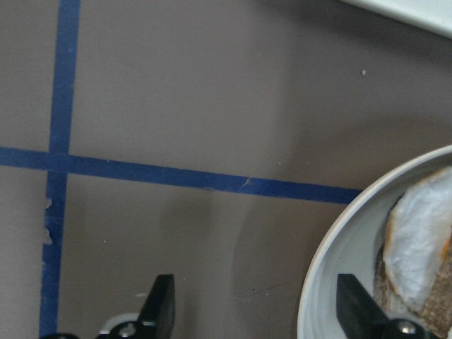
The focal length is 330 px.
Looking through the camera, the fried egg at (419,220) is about 17 cm away.
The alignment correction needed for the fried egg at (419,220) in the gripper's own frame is 9 cm right and 3 cm up.
